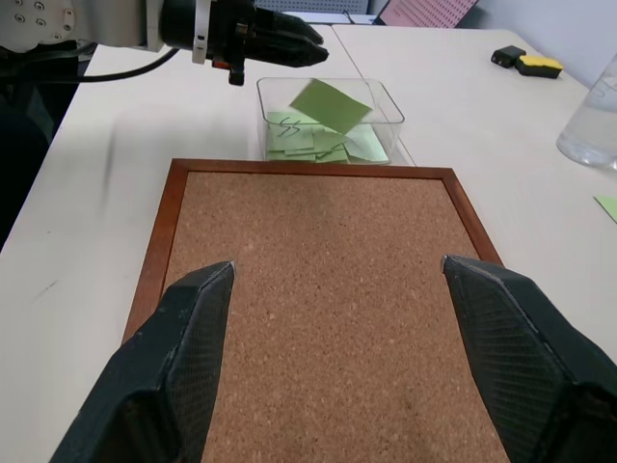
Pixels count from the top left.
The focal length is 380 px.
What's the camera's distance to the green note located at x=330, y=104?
419mm
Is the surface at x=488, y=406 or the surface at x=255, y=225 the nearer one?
the surface at x=488, y=406
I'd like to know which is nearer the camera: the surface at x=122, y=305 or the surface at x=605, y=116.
the surface at x=122, y=305
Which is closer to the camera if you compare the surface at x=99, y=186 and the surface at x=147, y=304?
the surface at x=147, y=304
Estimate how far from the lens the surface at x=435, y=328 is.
271mm
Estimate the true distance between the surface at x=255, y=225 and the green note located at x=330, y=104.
180mm
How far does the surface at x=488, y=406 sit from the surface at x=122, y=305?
263mm
